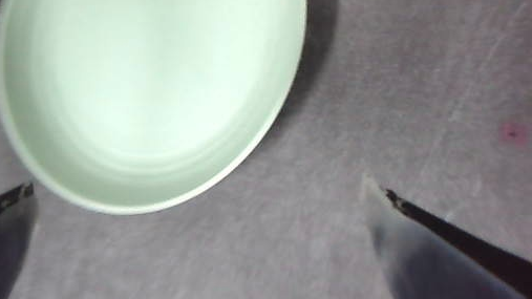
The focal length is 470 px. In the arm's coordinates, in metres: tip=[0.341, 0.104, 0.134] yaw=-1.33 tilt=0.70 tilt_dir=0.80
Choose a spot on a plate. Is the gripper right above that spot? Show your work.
Plate: at (148, 31)
Where the gripper would land: (297, 200)
Error right in the picture ≈ -0.077 m
Error up in the picture ≈ 0.093 m
Picture right, in the arm's axes = (cos(yaw), sin(yaw)) = (cos(-1.33), sin(-1.33)) = (0.238, -0.971)
Picture up, in the arm's axes = (-sin(yaw), cos(yaw)) = (0.971, 0.238)
Move = error right × picture right + error up × picture up = -0.077 × (0.238, -0.971) + 0.093 × (0.971, 0.238) = (0.072, 0.097) m
Goal = tip + move = (0.341, 0.104) + (0.072, 0.097) = (0.413, 0.201) m
Distance to move = √(0.072² + 0.097²) = 0.121 m
Lined up (within 0.02 m)? 0.121 ≥ 0.02, so no
